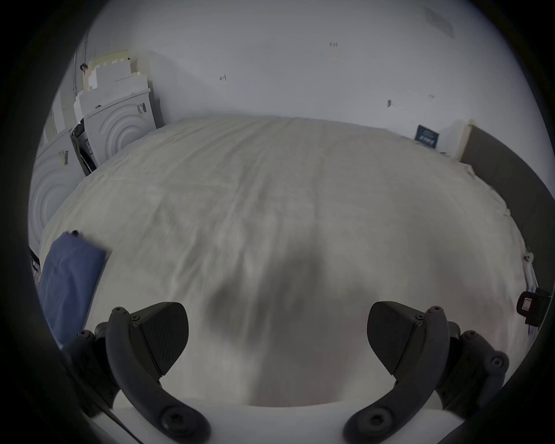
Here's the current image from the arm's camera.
**In this image, which is closer: the spot at pixel [254, 155] or the spot at pixel [241, 349]?**
the spot at pixel [241, 349]

**ok so the spot at pixel [213, 325] and the spot at pixel [136, 237], which one is further away from the camera in this shot**
the spot at pixel [136, 237]

**Which is farther out, the spot at pixel [346, 302] or the spot at pixel [281, 102]?**
the spot at pixel [281, 102]

